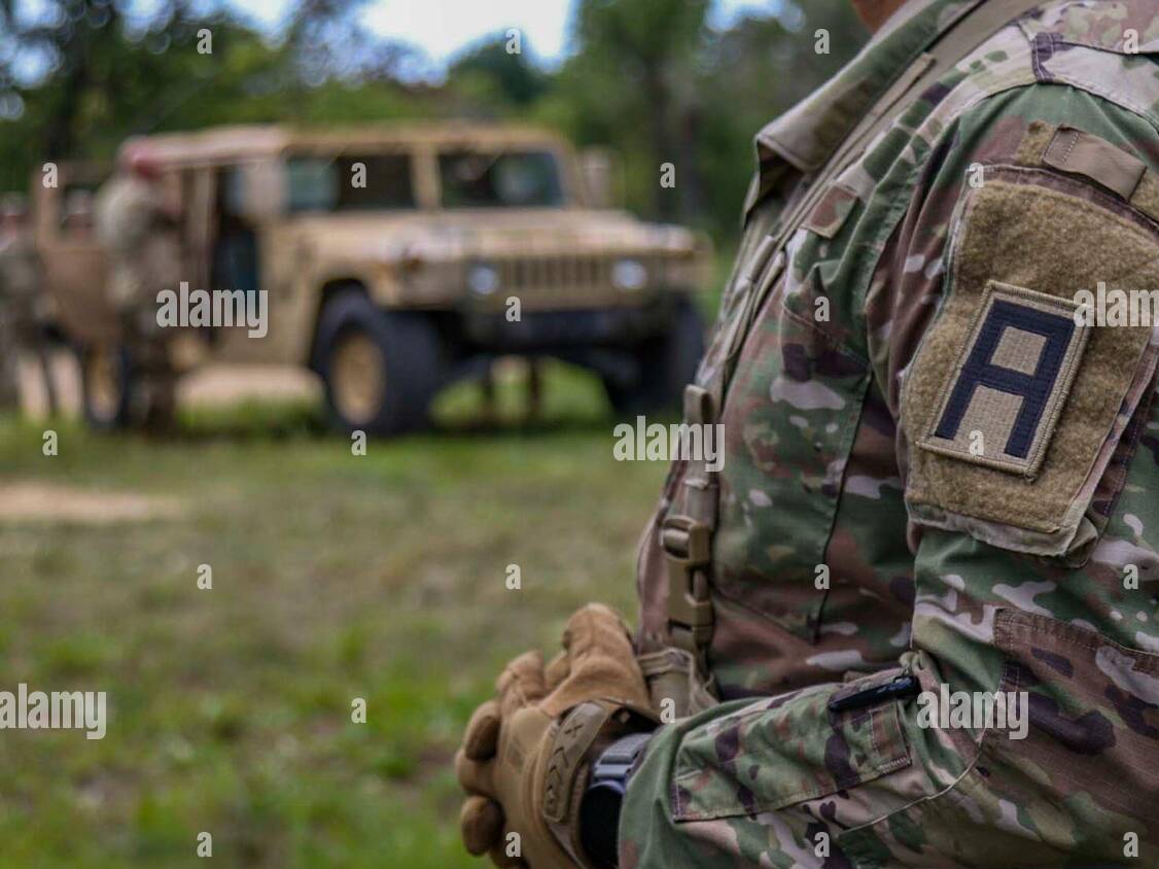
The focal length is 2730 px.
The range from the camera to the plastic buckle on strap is 4.4ft.
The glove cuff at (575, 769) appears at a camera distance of 4.3ft.
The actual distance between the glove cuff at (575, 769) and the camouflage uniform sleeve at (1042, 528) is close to 0.9ft.
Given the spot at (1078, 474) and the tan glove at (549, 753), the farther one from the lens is the tan glove at (549, 753).
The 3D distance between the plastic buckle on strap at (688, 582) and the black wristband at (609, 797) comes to 0.4ft.
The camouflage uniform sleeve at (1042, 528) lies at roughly 3.8ft from the camera.
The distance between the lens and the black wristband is 4.3ft.
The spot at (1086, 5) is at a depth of 4.1ft.
